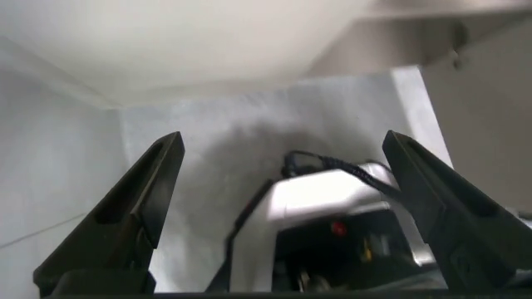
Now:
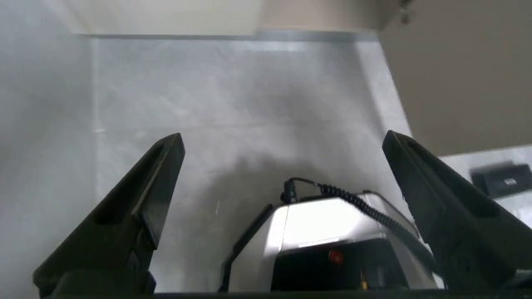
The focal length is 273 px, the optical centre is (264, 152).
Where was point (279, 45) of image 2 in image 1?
[311, 82]
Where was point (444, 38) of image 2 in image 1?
[507, 97]
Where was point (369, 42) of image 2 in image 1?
[406, 67]
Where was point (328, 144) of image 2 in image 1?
hidden
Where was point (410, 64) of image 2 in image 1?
[460, 111]
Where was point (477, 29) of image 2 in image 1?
out of view
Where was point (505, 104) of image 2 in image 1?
out of view
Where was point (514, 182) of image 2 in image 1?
out of view
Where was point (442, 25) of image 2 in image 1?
[507, 83]
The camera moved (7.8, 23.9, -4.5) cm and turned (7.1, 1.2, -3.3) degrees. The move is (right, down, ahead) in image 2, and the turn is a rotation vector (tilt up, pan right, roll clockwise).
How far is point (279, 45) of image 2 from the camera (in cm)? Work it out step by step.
Match in image 1: (311, 82)
Lens distortion: small
With the camera's turn undone = (311, 82) rotated by (-7.1, -1.2, 3.3) degrees = (307, 120)
Parallax in y = 120 - 45 = 75 px
Pixels from centre = 120 - 152 = -32 px
Depth = (focal length * move down - pixels from centre * move ahead) / parallax = (273 * 23.9 - (-32) * (-4.5)) / 75 = (6524.7 - 144) / 75 = 6380.7 / 75 = 85.1 cm
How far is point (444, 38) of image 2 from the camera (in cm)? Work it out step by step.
Match in image 1: (507, 97)
Lens distortion: small
With the camera's turn undone = (507, 97) rotated by (-7.1, -1.2, 3.3) degrees = (495, 146)
Parallax in y = 146 - 38 = 108 px
Pixels from centre = 146 - 152 = -6 px
Depth = (focal length * move down - pixels from centre * move ahead) / parallax = (273 * 23.9 - (-6) * (-4.5)) / 108 = (6524.7 - 27) / 108 = 6497.7 / 108 = 60.2 cm
